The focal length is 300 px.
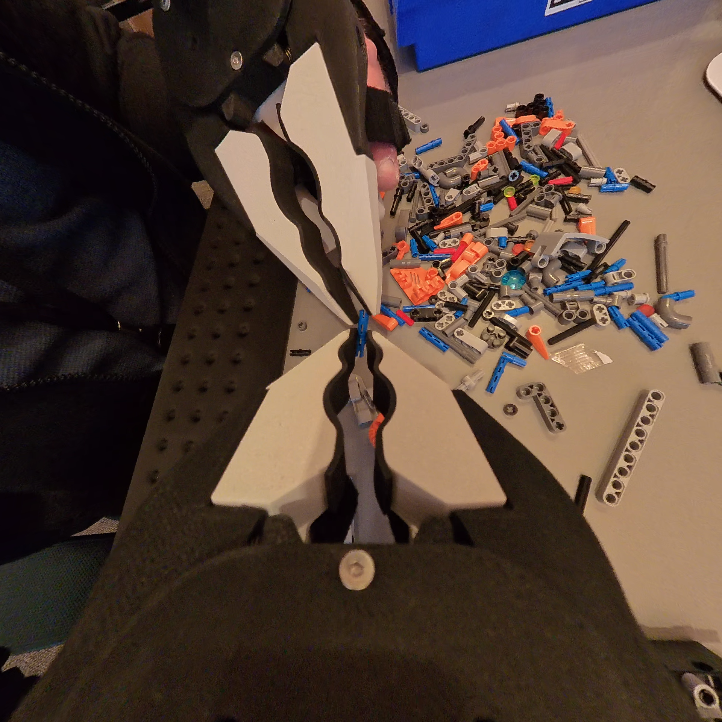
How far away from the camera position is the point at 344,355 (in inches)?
4.58

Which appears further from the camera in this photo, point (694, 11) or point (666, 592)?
point (694, 11)

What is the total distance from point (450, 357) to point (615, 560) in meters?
0.14

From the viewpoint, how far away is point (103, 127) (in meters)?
0.23

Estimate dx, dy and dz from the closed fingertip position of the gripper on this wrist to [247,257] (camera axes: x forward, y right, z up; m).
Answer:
(0.102, -0.096, 0.072)

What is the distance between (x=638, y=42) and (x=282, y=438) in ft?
1.43

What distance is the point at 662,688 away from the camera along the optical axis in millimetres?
41

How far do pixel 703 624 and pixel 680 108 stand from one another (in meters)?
0.34

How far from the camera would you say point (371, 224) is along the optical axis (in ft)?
0.42

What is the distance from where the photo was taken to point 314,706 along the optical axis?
0.04m

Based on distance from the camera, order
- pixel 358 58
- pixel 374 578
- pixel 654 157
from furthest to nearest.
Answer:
pixel 654 157, pixel 358 58, pixel 374 578

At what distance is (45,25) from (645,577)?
523 millimetres

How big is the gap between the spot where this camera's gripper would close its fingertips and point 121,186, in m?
0.27

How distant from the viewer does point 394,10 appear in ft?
0.89

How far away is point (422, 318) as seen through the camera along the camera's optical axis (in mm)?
222

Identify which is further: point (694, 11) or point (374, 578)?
point (694, 11)

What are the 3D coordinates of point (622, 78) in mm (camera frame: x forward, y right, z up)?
(255, 220, 238)

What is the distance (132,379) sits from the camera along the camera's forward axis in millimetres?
231

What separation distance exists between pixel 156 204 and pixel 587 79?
396 mm

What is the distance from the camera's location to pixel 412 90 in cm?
30.7

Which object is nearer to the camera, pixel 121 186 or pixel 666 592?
pixel 666 592

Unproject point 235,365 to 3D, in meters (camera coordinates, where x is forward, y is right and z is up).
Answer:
(0.224, -0.093, -0.003)

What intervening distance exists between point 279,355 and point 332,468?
0.572 feet

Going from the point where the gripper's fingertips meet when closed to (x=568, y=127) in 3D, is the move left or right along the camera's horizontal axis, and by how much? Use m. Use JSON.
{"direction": "right", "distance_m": 0.166}

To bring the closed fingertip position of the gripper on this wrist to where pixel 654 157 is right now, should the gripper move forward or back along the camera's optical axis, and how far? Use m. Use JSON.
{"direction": "forward", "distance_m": 0.073}

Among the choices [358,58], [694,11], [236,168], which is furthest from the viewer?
[694,11]

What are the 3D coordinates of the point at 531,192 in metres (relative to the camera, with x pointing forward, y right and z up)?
(0.238, 0.134, 0.133)
